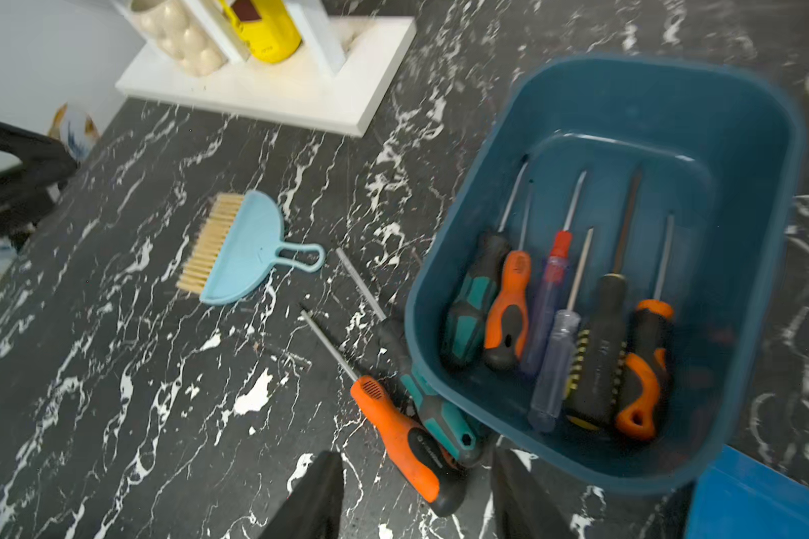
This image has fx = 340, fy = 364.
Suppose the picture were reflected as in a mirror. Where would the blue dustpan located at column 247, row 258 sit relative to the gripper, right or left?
Right
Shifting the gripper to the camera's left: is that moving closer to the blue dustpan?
Yes
